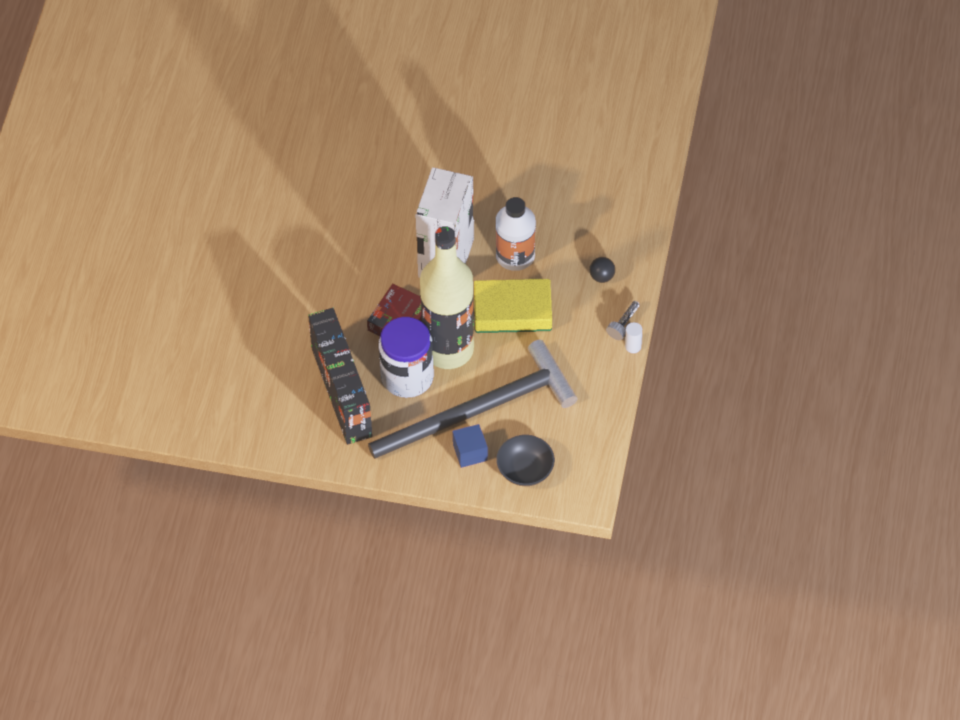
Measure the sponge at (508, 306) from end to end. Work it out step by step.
Physical span ≈ 11.5 cm
Edge pixels: (474, 307), (551, 305)
Span in pixels = √((551 − 474)² + (307 − 305)²) = 77 px
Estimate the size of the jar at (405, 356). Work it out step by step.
Physical span ≈ 12.2 cm
Edge pixels: (404, 317), (407, 396)
Span in pixels = √((407 − 404)² + (396 − 317)²) = 79 px
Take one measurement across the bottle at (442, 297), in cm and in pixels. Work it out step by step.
Physical span ≈ 7.3 cm
Edge pixels: (421, 298), (472, 296)
Span in pixels = √((472 − 421)² + (298 − 296)²) = 51 px
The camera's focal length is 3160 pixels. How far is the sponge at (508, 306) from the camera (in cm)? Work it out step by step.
Depth = focal length × physical span ÷ span in pixels = 3160 × 11.5 ÷ 77 = 471.9 cm
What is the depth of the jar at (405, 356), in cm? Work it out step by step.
Depth = focal length × physical span ÷ span in pixels = 3160 × 12.2 ÷ 79 = 488.0 cm
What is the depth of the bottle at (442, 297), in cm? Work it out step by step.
Depth = focal length × physical span ÷ span in pixels = 3160 × 7.3 ÷ 51 = 452.3 cm
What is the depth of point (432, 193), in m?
4.656
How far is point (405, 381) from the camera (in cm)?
462.5
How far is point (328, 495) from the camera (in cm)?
551.9
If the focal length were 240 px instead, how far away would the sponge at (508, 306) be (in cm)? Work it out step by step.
Depth = focal length × physical span ÷ span in pixels = 240 × 11.5 ÷ 77 = 35.8 cm
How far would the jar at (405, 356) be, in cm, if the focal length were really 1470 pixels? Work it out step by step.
Depth = focal length × physical span ÷ span in pixels = 1470 × 12.2 ÷ 79 = 227.0 cm
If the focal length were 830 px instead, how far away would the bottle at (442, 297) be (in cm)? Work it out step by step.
Depth = focal length × physical span ÷ span in pixels = 830 × 7.3 ÷ 51 = 118.8 cm
